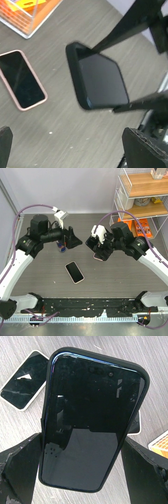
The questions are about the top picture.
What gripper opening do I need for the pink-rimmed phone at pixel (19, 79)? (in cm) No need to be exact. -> 8 cm
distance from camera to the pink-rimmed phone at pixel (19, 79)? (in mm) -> 488 mm
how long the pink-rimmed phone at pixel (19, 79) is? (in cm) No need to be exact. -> 15 cm
